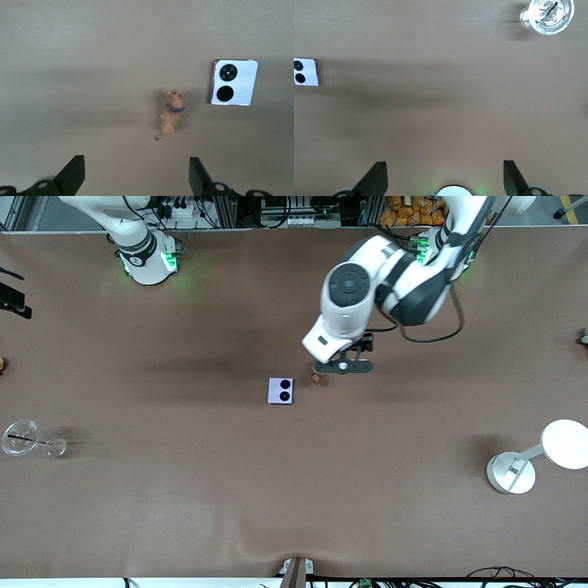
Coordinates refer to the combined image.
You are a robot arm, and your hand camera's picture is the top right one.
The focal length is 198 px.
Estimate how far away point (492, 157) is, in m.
0.691
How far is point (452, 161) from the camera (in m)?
0.701
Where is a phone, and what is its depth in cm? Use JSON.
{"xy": [307, 71], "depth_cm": 61.0}
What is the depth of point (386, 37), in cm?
59.0
